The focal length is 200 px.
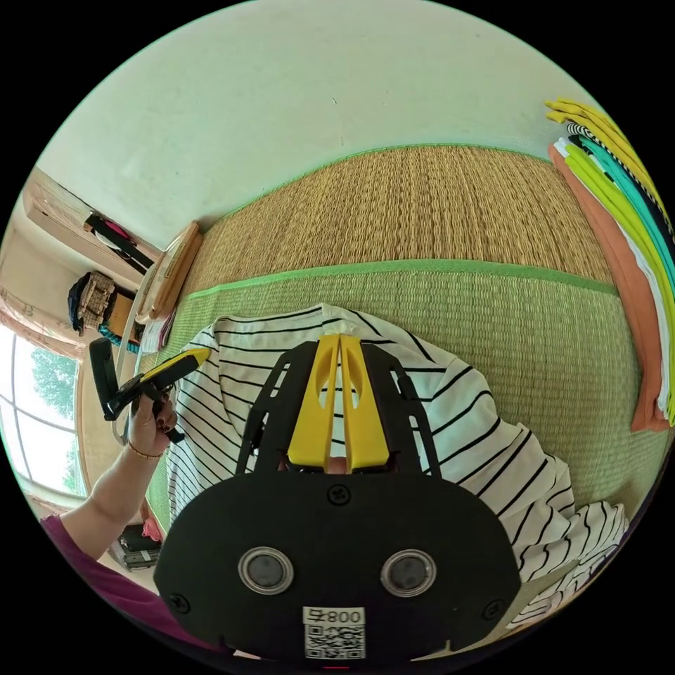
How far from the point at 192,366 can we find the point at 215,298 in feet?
0.456

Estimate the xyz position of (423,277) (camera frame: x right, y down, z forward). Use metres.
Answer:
(0.082, -0.060, 0.170)

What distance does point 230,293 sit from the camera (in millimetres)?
307

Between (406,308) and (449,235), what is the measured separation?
0.316 feet

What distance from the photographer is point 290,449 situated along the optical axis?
61 mm

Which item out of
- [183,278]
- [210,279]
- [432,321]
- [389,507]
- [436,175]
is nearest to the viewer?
[389,507]

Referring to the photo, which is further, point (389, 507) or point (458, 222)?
point (458, 222)

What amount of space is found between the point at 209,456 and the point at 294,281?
286 millimetres

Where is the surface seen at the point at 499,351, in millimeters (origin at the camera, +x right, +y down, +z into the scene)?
(131, 8, 127)

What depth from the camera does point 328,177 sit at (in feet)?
0.917

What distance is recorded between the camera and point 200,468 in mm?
234

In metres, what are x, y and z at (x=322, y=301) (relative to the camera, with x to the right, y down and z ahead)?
(-0.016, -0.043, 0.214)

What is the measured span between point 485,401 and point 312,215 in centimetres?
31.5

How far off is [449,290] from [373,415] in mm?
142

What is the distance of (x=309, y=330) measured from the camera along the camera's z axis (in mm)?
209

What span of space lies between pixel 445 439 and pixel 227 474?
27.2 centimetres

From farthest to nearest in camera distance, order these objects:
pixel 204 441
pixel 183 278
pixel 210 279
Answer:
1. pixel 183 278
2. pixel 210 279
3. pixel 204 441

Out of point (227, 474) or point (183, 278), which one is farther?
point (183, 278)

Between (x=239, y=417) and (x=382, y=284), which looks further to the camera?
(x=239, y=417)

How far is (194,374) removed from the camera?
0.980 ft

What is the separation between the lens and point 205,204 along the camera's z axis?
0.417m

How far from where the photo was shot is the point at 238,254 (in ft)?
1.101

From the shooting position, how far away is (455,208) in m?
0.170
